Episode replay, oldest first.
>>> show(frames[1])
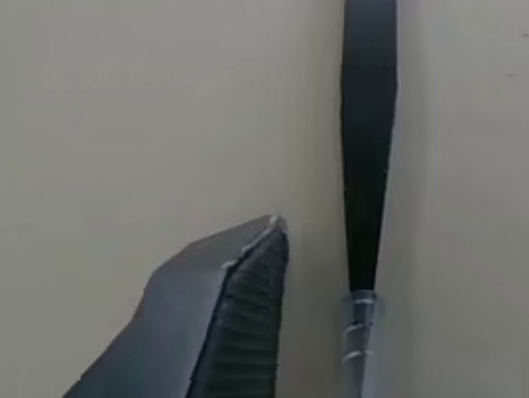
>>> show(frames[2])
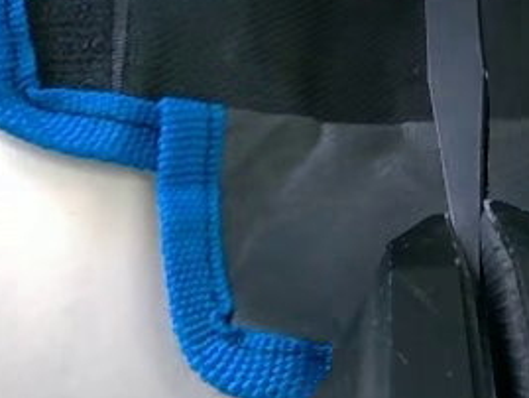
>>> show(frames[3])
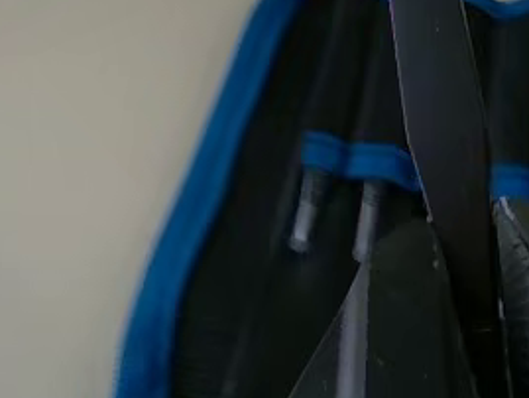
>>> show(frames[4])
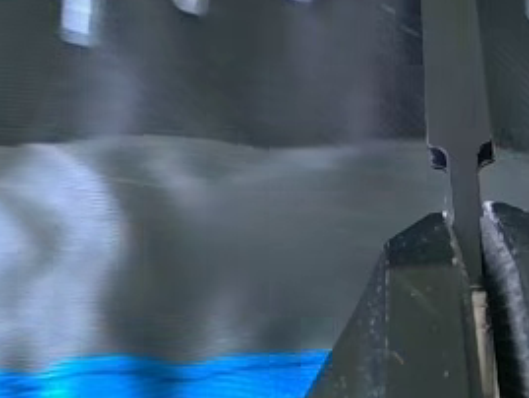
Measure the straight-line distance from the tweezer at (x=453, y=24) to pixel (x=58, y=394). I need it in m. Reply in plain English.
Best guess: 0.085 meters.
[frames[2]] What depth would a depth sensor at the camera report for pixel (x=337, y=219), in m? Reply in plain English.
Somewhere near 0.124 meters.
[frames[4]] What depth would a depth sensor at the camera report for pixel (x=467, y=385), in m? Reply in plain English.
Depth: 0.062 meters.
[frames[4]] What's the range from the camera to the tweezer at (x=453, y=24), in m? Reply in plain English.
That's 0.129 meters.
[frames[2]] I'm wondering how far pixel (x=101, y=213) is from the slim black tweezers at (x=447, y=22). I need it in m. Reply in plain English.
About 0.060 meters, straight-line.
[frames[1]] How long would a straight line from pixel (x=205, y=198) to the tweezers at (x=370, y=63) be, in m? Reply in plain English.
Approximately 0.034 meters.
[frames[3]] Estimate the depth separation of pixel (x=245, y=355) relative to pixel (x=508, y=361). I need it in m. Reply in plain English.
Something like 0.093 meters.
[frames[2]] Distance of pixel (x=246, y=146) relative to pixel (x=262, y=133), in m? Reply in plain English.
About 0.004 meters.
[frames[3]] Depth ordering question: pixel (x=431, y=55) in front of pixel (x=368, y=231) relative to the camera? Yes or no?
yes
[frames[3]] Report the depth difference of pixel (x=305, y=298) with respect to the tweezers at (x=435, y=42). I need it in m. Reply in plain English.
Just about 0.077 meters.
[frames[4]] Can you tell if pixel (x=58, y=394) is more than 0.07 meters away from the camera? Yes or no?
yes
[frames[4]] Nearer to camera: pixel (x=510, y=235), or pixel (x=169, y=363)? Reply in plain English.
That would be pixel (x=510, y=235).
